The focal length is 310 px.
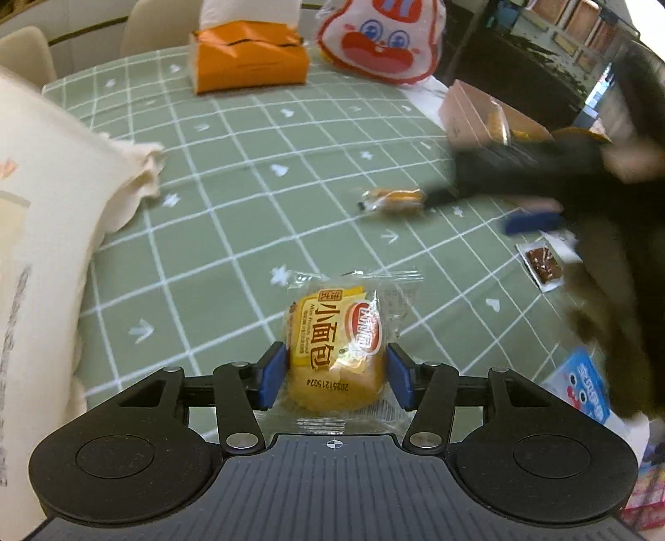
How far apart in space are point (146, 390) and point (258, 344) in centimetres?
10.7

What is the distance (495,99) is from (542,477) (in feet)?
1.75

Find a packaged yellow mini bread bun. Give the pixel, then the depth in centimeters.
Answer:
(334, 357), 12.9 centimeters

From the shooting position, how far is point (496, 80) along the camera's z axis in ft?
5.38

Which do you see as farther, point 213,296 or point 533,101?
point 533,101

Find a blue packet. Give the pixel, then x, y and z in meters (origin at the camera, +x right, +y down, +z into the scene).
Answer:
(586,391), at (0.236, 0.109, 0.204)

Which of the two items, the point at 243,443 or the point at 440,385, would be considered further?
the point at 440,385

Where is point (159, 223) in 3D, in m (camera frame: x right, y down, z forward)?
(-0.131, -0.038, 0.206)

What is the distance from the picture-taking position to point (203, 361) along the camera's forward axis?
0.17 metres

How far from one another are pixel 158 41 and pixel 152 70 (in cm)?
48.8

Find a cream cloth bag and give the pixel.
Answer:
(50, 199)

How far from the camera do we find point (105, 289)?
0.17 m

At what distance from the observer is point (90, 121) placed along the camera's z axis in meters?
0.25

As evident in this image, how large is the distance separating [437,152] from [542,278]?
20.0 cm

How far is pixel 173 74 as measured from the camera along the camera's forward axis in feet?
1.10

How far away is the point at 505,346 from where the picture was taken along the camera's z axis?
223mm

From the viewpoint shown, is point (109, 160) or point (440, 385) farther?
point (109, 160)

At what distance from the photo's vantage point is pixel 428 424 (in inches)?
2.60

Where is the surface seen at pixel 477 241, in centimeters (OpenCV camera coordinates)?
(14.1, -3.3, 28.3)

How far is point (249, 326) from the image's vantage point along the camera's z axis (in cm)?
18.5
